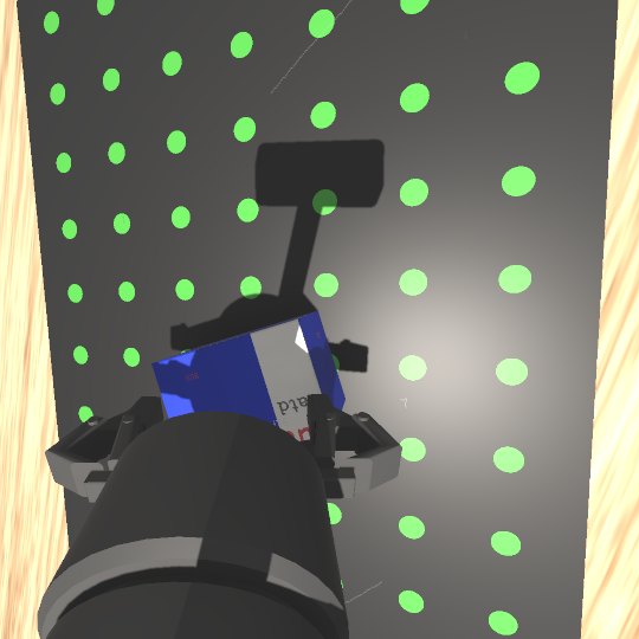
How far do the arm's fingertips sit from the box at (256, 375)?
2.4 cm
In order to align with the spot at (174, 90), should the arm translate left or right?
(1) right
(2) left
2
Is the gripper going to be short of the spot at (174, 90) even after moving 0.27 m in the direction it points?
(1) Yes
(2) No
2
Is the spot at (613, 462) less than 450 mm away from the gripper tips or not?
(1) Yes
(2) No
1
